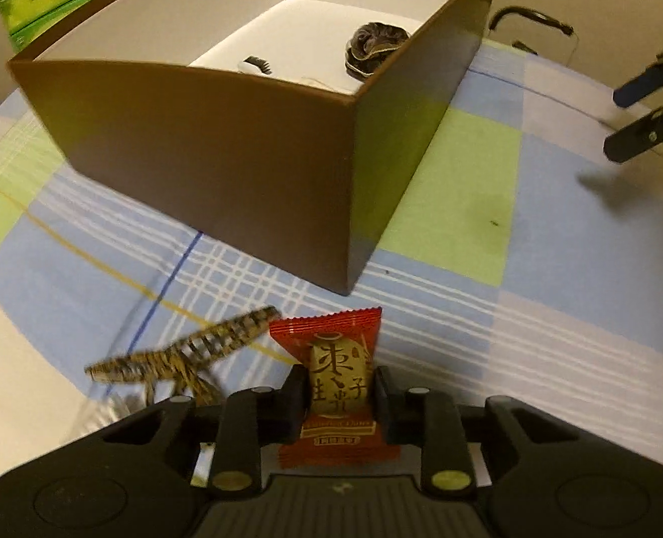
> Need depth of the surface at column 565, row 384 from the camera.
6.3 inches
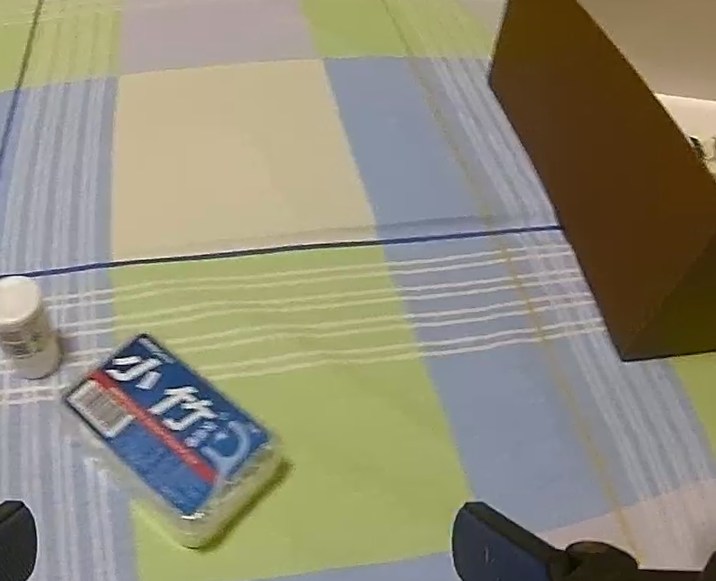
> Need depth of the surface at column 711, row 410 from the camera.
13.1 inches
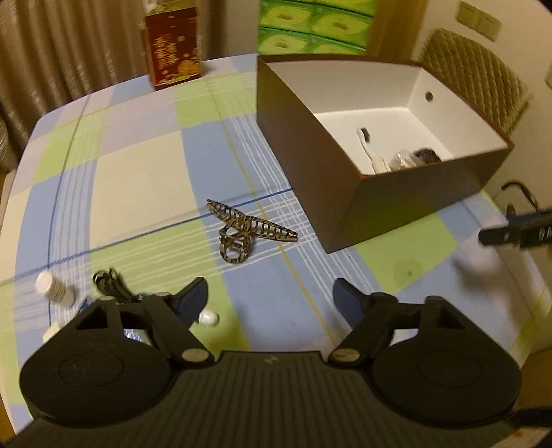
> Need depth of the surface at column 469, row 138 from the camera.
13.1 inches
